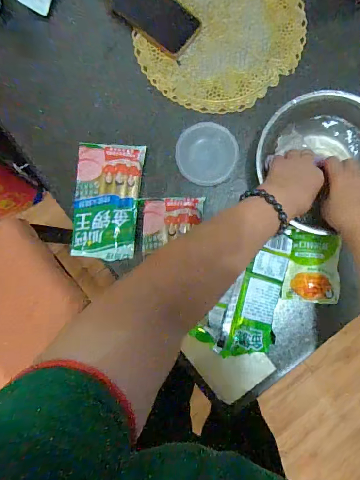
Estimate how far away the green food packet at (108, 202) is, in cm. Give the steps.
Opposite edges: (114, 145), (103, 261)
Real span ≈ 18.7 cm
Span in the image = √((114 - 103)² + (261 - 145)²) = 117 px
Focal length ≈ 330 px
Depth = focal length × real span / span in the image = 330 × 18.7 / 117 = 52.7 cm
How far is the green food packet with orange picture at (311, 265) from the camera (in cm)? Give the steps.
Opposite edges: (311, 233), (311, 302)
Real span ≈ 11.4 cm
Span in the image = 302 - 233 = 69 px
Depth = focal length × real span / span in the image = 330 × 11.4 / 69 = 54.5 cm
